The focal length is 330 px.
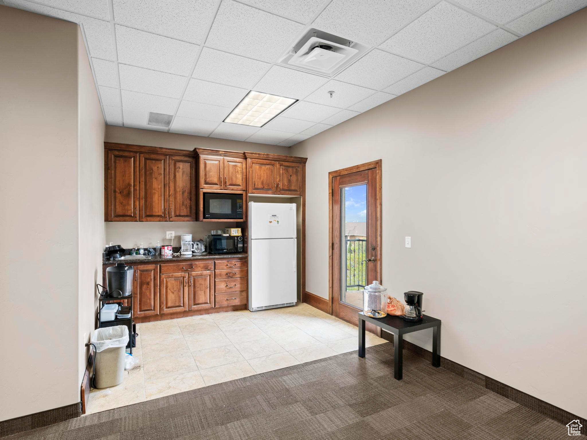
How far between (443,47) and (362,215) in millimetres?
2026

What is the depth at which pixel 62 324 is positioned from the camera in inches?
84.9

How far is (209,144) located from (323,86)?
8.34 ft

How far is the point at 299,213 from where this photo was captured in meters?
5.40

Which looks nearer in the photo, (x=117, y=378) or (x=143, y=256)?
(x=117, y=378)

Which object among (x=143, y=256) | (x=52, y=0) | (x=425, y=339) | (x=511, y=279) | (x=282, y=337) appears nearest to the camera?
(x=52, y=0)

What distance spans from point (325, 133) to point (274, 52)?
7.66ft

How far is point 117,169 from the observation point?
437 cm

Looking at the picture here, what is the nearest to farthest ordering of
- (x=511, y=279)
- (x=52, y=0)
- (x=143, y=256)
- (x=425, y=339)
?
(x=52, y=0), (x=511, y=279), (x=425, y=339), (x=143, y=256)

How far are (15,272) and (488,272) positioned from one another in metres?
3.33

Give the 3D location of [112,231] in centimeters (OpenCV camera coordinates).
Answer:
(-252, 16, 461)

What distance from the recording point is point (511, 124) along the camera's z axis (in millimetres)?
2486

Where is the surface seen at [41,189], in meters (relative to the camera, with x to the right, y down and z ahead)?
(-1.61, -0.20, 2.11)

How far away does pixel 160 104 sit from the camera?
368 cm

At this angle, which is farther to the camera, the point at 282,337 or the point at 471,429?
the point at 282,337

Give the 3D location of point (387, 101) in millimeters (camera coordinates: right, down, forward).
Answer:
(1039, -1308, 3650)

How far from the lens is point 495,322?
8.47 ft

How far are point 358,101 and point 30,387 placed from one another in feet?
12.0

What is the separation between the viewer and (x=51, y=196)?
2.14 m

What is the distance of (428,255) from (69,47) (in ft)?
10.8

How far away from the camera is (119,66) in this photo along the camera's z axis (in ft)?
9.08

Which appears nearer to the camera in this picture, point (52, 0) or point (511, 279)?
point (52, 0)

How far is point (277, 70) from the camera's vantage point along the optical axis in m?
2.88
